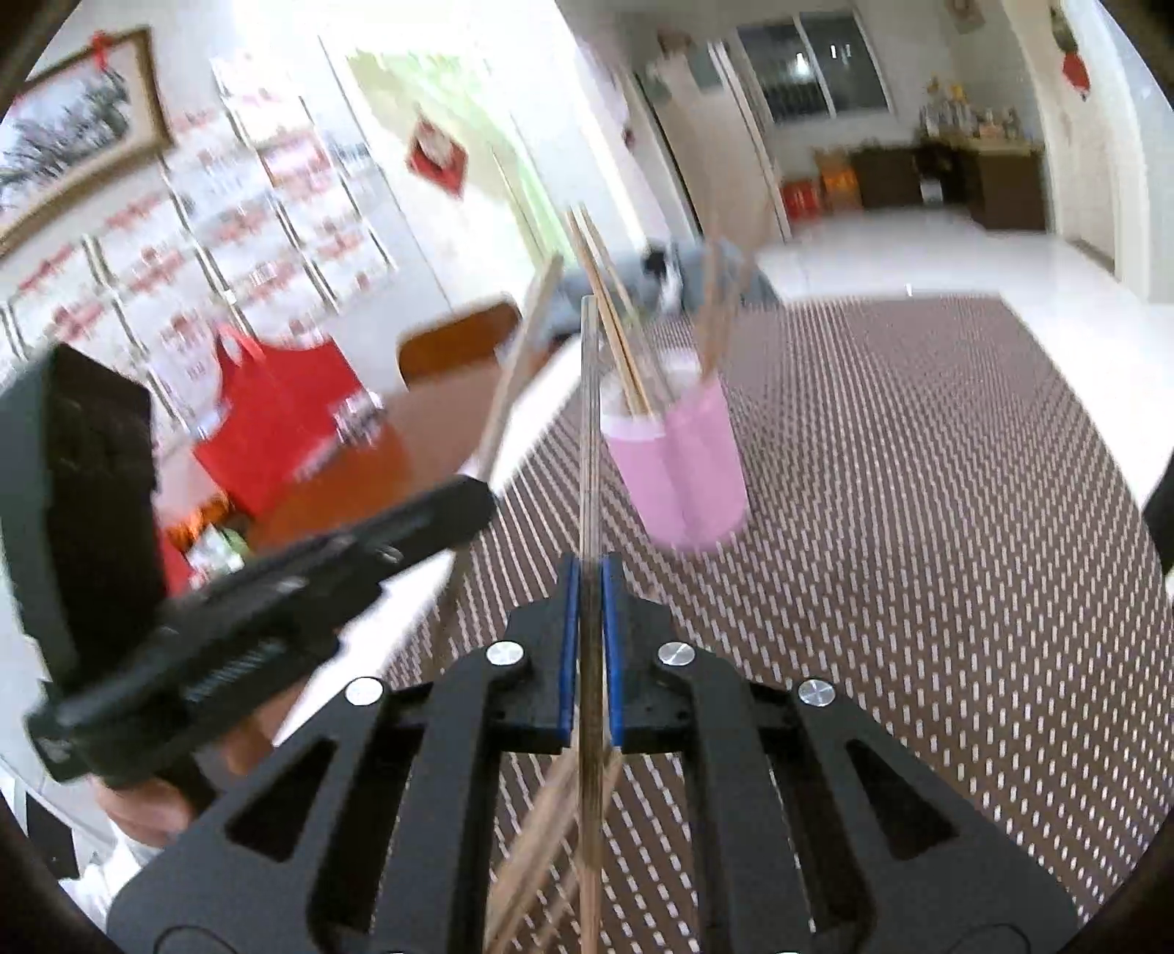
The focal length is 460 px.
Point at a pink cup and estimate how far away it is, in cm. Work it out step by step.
Position in the image: (679, 465)
Opposite edges: (620, 475), (732, 433)
Span in pixels = sqrt((732 - 620)^2 + (475 - 433)^2) = 120 px
Actual span: about 8.0 cm
Distance = focal length * actual span / span in pixels = 460 * 8.0 / 120 = 30.7 cm
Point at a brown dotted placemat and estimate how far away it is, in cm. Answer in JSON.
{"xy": [943, 548], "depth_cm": 22.2}
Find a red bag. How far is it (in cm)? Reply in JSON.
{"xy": [279, 398], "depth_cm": 78.6}
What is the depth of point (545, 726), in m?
0.07
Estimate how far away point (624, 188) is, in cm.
215.0
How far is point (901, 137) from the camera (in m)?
2.68
